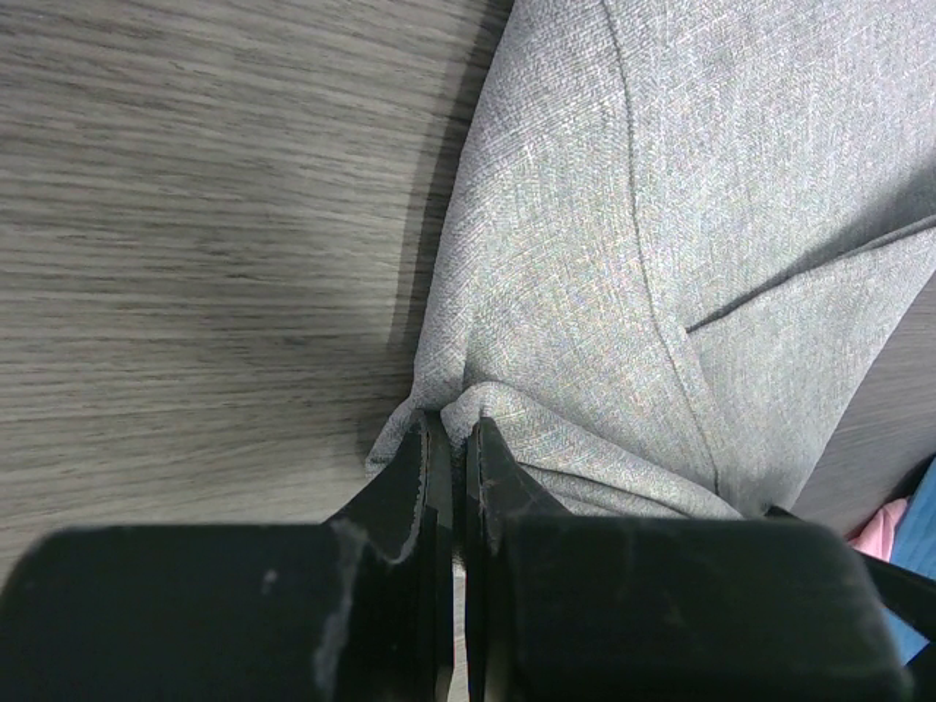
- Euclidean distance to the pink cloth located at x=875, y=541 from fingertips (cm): 34.1
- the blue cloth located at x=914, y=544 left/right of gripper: right
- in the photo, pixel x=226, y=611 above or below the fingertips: below
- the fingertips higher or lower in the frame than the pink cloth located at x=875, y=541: higher
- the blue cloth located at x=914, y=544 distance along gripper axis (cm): 5.2
